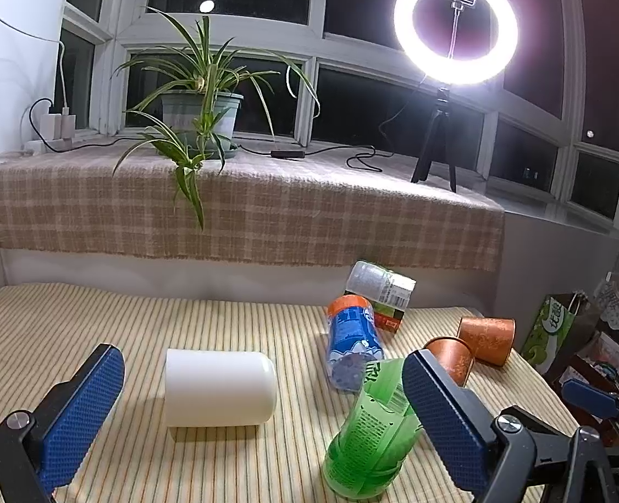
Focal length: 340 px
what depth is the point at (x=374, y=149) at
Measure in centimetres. Somewhere near 134.3cm.
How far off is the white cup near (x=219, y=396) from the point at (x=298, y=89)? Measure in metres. About 1.171m apart.
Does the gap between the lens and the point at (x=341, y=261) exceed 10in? Yes.
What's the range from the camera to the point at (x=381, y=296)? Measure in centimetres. Maybe 48.1cm.
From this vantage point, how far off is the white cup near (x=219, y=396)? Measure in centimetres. It's about 25.5cm away.
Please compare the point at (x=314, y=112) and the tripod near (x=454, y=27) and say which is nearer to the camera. the tripod near (x=454, y=27)
